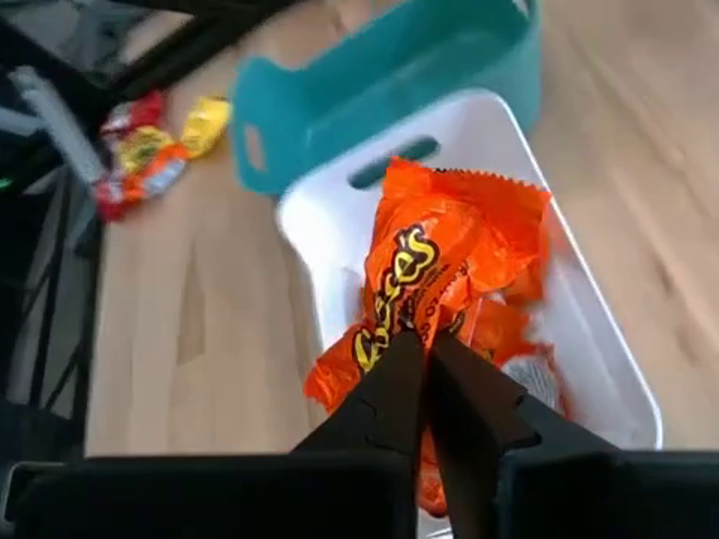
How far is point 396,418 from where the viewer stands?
67 mm

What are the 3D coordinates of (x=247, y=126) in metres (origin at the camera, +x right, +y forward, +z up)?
(-0.081, 0.358, 0.104)

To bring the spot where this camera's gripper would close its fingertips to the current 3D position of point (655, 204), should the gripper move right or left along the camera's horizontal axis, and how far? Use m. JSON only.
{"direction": "right", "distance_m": 0.147}

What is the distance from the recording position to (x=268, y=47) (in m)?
0.515

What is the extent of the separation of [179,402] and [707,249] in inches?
14.34

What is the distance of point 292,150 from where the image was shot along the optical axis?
0.395m

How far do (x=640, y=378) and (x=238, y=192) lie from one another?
0.364m

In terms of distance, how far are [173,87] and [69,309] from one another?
1856mm

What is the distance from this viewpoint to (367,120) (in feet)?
1.284

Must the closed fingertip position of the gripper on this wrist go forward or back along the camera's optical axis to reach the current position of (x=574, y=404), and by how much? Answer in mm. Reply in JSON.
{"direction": "forward", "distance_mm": 129}

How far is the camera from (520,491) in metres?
0.053

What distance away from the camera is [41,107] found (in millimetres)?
545

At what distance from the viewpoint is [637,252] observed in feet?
0.835

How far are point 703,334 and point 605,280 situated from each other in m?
0.052

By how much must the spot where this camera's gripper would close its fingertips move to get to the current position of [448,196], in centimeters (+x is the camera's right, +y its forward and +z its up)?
(0.7, 1.5, 3.7)

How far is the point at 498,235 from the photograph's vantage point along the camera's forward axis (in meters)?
0.117

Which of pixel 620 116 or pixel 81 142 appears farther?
pixel 81 142

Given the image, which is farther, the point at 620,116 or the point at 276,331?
the point at 276,331

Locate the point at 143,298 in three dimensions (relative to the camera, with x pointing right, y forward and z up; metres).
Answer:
(-0.196, 0.452, -0.027)

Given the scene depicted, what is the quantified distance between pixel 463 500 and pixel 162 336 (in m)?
0.387

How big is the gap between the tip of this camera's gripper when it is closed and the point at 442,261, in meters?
0.022

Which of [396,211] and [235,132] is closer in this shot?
[396,211]

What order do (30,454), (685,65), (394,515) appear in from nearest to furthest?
(394,515) → (685,65) → (30,454)

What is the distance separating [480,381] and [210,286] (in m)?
0.363

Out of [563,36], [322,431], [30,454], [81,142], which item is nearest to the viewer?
[322,431]

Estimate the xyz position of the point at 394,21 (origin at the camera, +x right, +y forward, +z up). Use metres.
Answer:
(0.027, 0.362, 0.186)

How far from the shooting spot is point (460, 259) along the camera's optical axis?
0.114 meters
